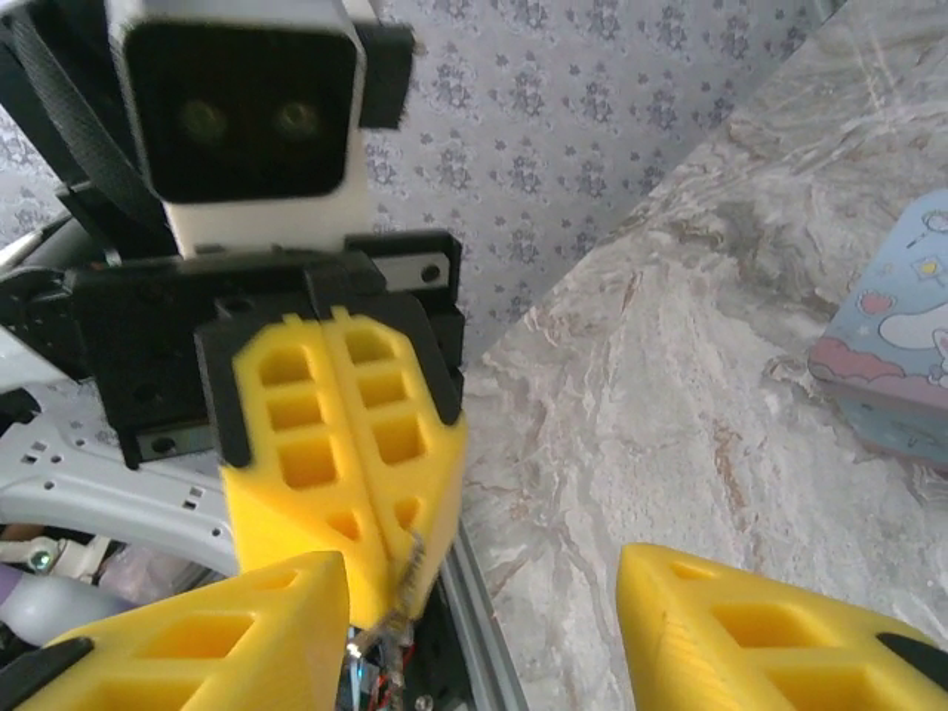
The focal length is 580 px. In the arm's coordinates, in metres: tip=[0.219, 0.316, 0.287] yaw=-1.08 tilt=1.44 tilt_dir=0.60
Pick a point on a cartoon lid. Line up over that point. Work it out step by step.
Cartoon lid: at (889, 357)
Spot straight below the gripper: below the image
Error right in the image ≈ 0.101 m
Error up in the image ≈ 0.166 m
Image right, in the arm's axes = (cos(yaw), sin(yaw)) = (cos(-1.08), sin(-1.08)) = (0.471, -0.882)
Image up, in the arm's axes = (-sin(yaw), cos(yaw)) = (0.882, 0.471)
Move = error right · image right + error up · image up = 0.101 · (0.471, -0.882) + 0.166 · (0.882, 0.471) = (0.194, -0.011) m
Target = tip + move = (0.219, 0.316) + (0.194, -0.011) = (0.413, 0.305) m
Length of the move = √(0.194² + (-0.011)²) = 0.194 m
Lined up already (within 0.02 m)? 0.194 ≥ 0.02, so no
